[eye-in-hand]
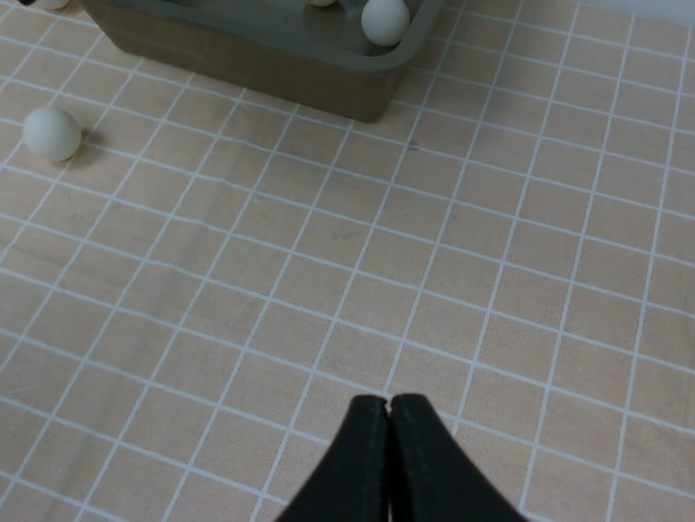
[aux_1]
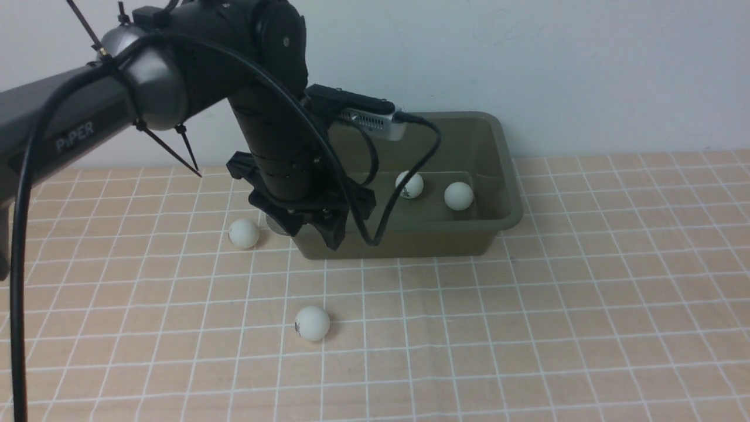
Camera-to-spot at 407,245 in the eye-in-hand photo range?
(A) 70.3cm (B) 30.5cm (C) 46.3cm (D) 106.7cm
C
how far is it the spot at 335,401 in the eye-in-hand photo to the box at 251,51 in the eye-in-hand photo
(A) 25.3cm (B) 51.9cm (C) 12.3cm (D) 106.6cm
A
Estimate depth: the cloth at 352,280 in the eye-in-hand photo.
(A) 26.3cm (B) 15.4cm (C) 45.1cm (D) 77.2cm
C
